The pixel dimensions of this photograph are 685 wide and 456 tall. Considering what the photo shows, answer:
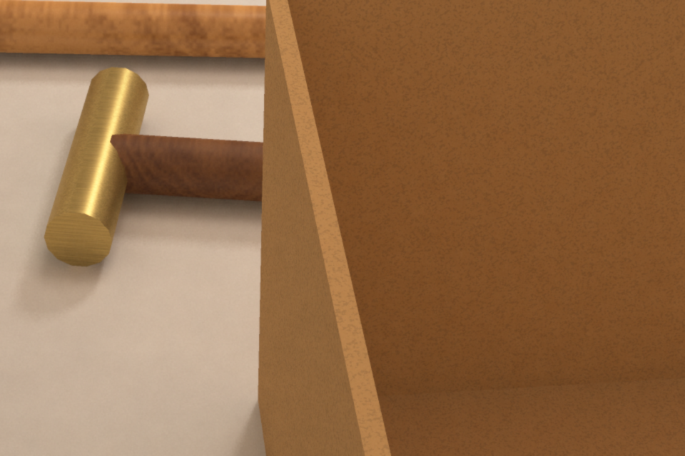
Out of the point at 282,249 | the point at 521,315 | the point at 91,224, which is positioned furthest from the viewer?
the point at 91,224

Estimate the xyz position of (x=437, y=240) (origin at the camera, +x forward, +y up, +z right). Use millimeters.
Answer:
(594, -4, 32)

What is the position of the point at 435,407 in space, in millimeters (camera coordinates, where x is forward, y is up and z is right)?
(630, -65, 34)

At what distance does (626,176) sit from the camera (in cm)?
58.8

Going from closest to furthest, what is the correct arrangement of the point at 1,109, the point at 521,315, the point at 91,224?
the point at 521,315 → the point at 91,224 → the point at 1,109

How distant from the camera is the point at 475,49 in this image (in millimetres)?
550

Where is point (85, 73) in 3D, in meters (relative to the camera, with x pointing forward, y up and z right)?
(0.810, 0.073, -0.120)

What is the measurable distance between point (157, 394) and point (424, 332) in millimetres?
101

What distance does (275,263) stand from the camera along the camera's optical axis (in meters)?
0.545

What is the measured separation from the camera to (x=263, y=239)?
58.1cm

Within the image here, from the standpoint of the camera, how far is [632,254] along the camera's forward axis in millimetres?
609

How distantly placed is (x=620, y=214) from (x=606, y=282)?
3.0 centimetres

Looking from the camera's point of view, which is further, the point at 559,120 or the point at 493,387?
the point at 493,387

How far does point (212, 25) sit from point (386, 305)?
0.247 m

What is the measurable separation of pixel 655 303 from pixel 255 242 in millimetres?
173

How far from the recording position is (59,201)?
0.687 metres

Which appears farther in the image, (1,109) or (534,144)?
(1,109)

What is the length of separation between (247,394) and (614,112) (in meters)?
0.171

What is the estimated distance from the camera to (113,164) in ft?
2.326

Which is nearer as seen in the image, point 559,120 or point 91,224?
point 559,120

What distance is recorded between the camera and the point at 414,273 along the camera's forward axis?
0.601 m

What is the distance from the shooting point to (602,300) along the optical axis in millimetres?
620

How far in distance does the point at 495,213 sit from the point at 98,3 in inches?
11.63
